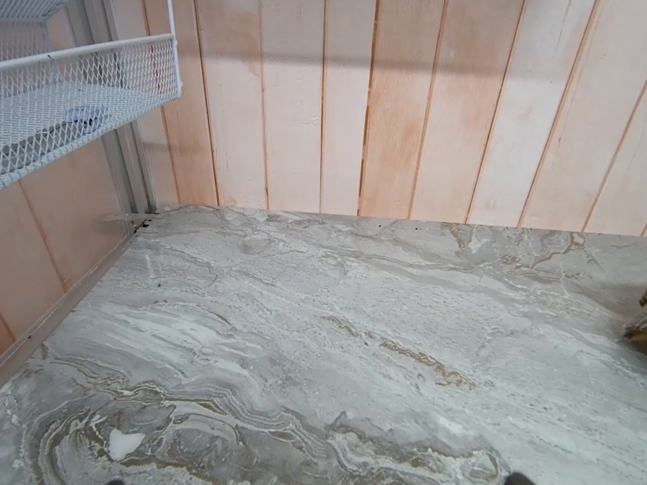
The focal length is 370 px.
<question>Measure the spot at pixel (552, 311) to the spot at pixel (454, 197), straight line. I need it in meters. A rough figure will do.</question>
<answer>~0.18 meters</answer>
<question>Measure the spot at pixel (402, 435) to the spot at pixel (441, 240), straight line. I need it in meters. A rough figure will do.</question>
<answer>~0.24 meters</answer>
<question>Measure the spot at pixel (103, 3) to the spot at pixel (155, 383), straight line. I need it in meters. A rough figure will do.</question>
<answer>~0.37 meters</answer>
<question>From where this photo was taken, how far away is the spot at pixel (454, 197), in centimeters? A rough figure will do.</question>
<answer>About 47 centimeters from the camera.</answer>
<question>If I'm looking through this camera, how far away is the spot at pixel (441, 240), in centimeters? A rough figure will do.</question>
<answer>Close to 42 centimeters.</answer>
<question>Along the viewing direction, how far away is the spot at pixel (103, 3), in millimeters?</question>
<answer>I'd estimate 401 millimeters.</answer>
